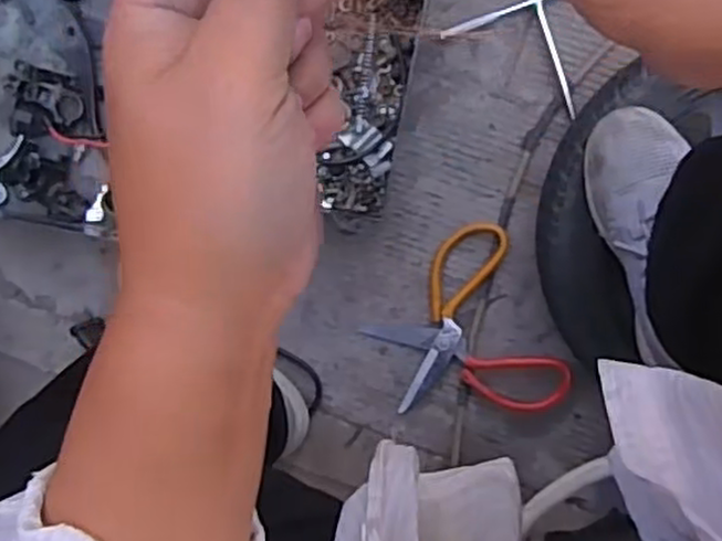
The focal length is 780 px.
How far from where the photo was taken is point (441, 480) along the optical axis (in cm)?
54.3

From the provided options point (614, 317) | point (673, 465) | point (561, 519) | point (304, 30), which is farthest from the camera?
point (561, 519)

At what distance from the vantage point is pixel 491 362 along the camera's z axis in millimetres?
761

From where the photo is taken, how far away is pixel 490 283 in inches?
29.79

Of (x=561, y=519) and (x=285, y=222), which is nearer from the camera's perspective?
(x=285, y=222)

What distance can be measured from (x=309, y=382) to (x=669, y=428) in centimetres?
44.3

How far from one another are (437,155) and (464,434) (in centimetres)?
27.9

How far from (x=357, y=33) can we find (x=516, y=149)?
0.187m

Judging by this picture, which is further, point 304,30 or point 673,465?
point 673,465

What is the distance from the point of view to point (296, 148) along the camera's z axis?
202 millimetres

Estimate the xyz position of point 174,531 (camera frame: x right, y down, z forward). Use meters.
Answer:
(-0.057, 0.079, 0.234)

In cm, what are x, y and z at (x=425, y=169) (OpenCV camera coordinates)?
(6.2, -9.8, 75.3)

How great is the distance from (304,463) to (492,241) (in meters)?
0.292

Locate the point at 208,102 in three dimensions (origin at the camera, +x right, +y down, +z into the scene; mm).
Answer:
(-38, -42, 190)

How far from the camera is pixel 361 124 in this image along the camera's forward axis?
2.401 feet

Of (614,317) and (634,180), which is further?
(614,317)

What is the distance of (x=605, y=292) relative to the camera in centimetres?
68.6

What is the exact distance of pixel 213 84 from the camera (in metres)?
0.190

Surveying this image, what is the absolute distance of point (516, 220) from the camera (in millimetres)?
754

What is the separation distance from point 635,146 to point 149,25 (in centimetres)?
49.6

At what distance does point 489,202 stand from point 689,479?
439 mm

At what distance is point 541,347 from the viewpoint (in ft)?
2.497

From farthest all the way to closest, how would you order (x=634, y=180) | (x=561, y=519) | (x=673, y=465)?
(x=561, y=519) > (x=634, y=180) > (x=673, y=465)
